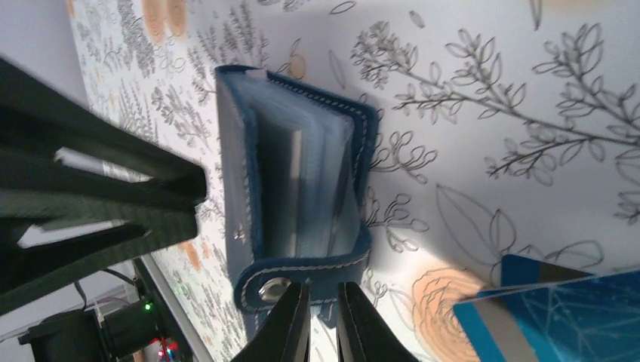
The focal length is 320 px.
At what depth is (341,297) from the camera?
0.268 ft

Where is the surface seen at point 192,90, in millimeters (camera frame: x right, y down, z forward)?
(-82, -59, 205)

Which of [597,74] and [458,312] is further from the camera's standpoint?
[458,312]

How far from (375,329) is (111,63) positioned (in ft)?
1.310

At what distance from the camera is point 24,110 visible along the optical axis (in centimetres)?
9.5

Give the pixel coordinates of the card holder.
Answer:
(294, 173)

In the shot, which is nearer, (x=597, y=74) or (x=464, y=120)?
(x=597, y=74)

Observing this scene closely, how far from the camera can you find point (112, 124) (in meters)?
0.107

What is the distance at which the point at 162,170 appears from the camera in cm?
11.3

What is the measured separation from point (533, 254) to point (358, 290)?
0.044 m

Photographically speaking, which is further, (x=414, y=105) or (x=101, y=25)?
(x=101, y=25)

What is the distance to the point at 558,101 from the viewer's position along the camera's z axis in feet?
0.220

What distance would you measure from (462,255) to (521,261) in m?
0.016

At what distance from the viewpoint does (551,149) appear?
0.231 feet

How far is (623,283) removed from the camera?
6.5cm

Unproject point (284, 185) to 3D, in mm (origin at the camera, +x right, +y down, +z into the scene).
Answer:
(-12, 1, 103)

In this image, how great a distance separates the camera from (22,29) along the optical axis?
45.6 cm
